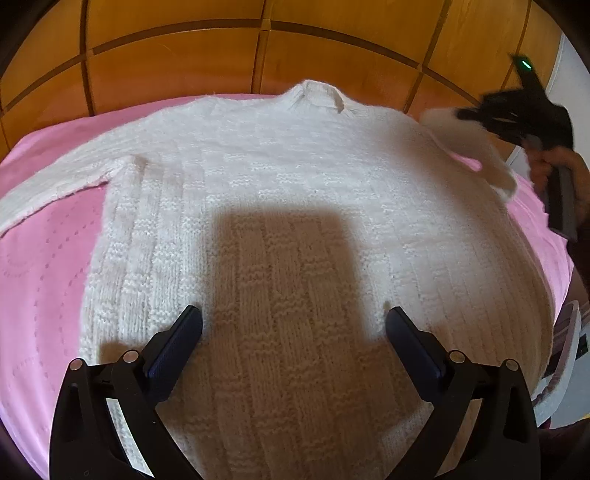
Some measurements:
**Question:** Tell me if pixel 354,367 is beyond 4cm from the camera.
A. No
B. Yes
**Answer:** B

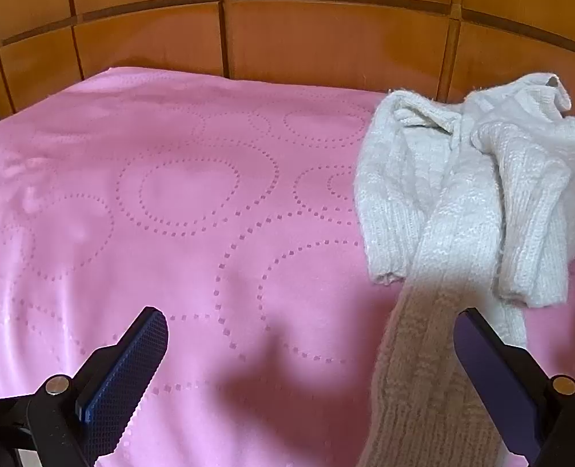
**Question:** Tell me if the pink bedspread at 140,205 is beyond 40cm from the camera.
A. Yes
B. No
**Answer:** B

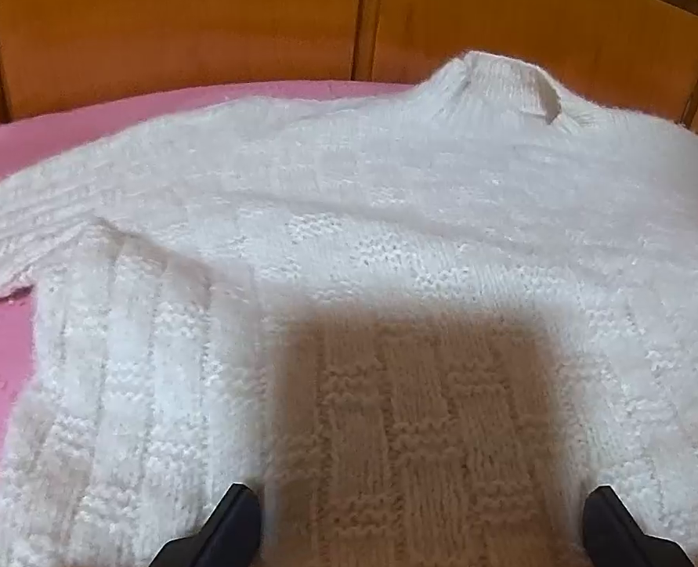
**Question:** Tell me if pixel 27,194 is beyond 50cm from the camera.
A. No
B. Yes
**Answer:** A

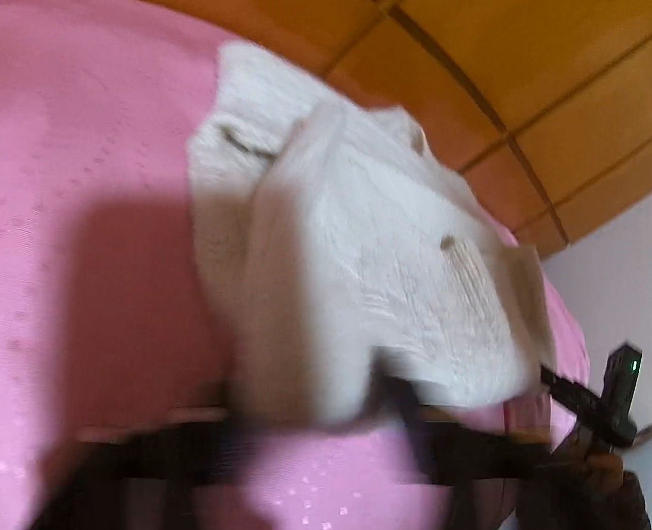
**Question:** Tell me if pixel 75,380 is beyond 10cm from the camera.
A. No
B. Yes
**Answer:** A

